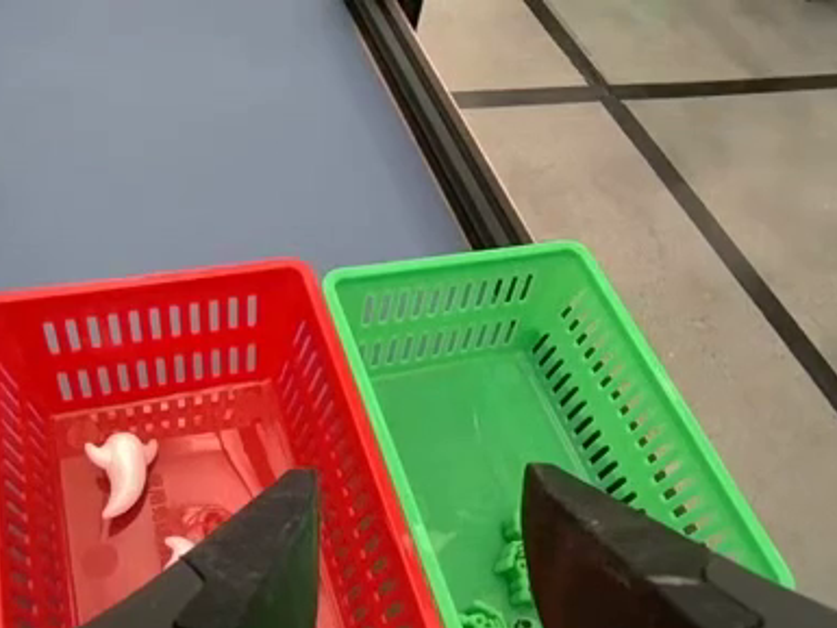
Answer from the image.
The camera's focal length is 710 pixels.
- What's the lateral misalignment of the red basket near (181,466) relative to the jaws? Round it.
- 7 centimeters left to line up with the red basket near (181,466).
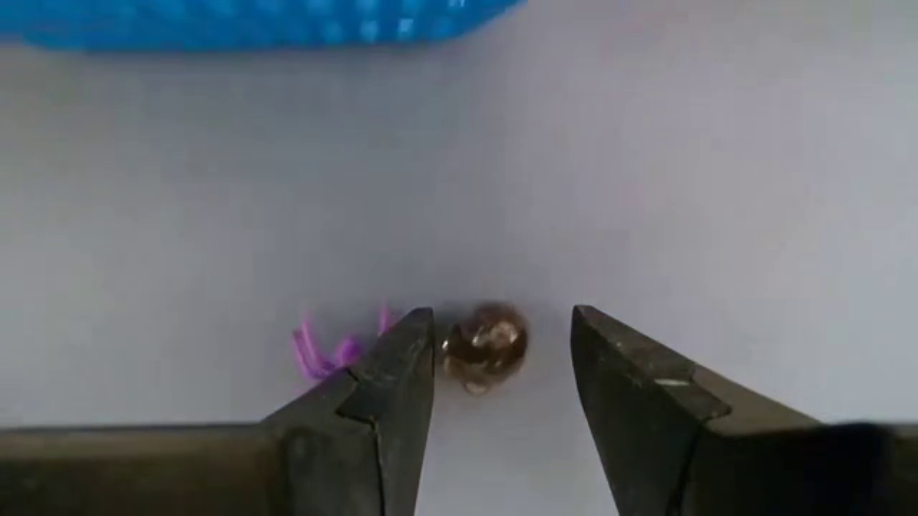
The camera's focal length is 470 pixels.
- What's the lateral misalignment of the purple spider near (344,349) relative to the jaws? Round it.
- 4 centimeters left to line up with the purple spider near (344,349).
